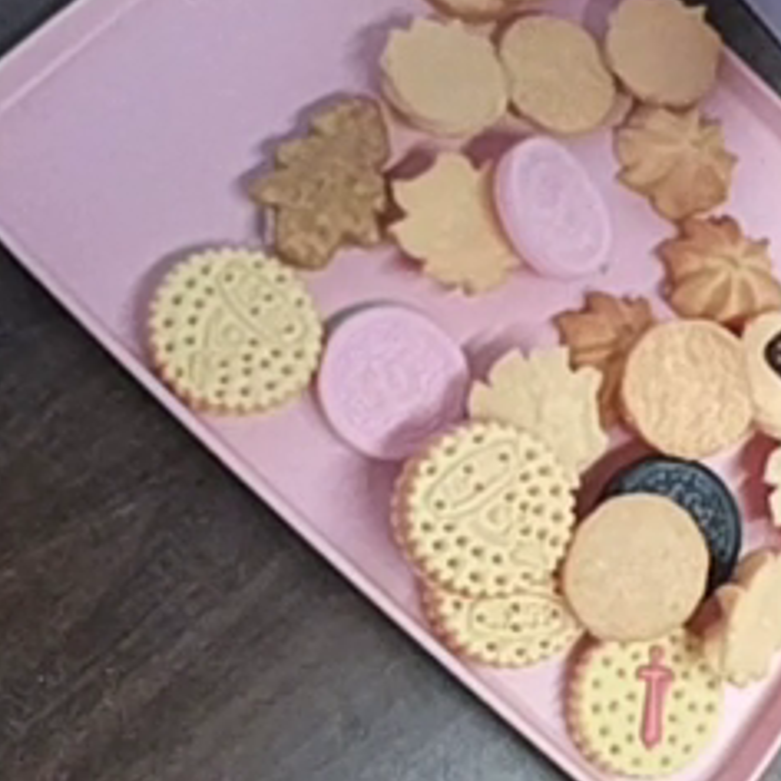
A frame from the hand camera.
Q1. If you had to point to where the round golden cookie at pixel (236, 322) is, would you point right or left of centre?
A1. Left.

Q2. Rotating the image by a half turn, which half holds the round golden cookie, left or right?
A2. Right.

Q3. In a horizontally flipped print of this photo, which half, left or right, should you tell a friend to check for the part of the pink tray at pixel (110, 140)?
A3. Right.

